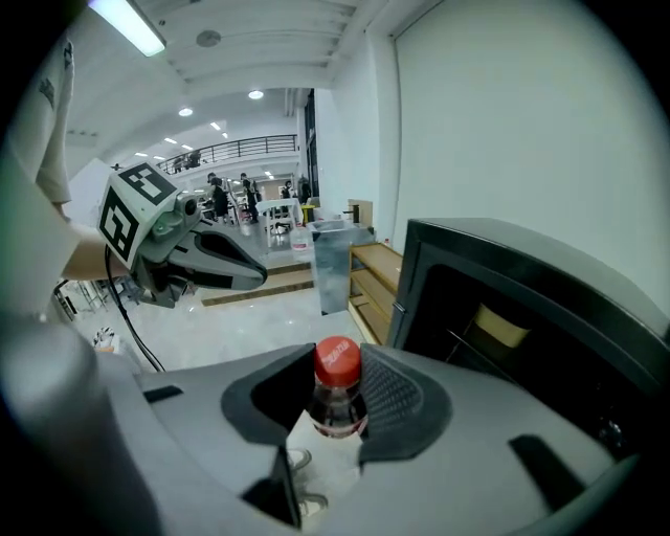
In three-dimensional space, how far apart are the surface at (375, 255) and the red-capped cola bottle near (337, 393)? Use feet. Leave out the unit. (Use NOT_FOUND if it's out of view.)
3.5
